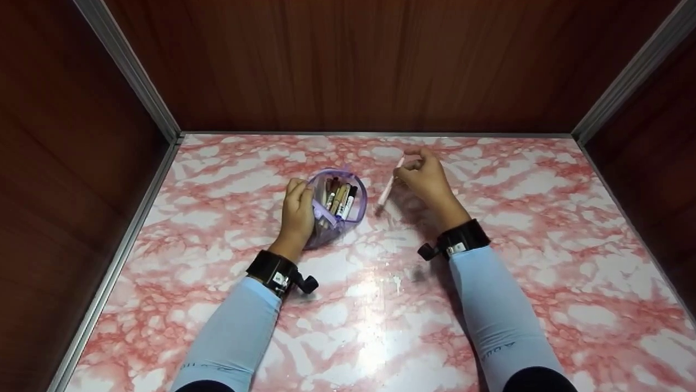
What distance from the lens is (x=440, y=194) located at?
0.56 metres

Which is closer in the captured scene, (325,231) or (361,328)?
(361,328)

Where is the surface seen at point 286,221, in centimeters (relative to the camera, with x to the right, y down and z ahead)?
(-12.1, 5.1, 57.4)

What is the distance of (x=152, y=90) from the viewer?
0.73 m

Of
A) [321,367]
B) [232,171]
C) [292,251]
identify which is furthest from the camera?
[232,171]

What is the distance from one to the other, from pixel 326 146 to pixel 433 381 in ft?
1.90

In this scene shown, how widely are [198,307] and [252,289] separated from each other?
0.14 meters

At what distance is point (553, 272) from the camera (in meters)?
0.60

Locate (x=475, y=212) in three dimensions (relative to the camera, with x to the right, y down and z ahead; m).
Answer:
(0.299, 0.038, 0.682)

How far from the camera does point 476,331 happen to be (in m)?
0.49

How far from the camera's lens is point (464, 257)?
0.51 m

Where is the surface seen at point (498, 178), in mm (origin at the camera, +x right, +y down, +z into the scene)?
(382, -45, 741)

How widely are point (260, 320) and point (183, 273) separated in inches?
8.87

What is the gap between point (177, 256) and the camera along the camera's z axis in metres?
0.61

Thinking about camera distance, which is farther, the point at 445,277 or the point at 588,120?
the point at 588,120

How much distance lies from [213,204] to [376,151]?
436 millimetres

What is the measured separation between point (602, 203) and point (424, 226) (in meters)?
0.44

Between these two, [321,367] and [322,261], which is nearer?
[321,367]

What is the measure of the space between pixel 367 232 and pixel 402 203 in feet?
0.39

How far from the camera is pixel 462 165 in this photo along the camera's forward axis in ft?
2.51

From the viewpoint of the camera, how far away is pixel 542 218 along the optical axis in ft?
2.19

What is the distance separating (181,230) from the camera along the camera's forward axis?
2.098ft

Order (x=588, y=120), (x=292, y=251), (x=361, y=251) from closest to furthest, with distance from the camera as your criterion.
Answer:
(x=292, y=251)
(x=361, y=251)
(x=588, y=120)
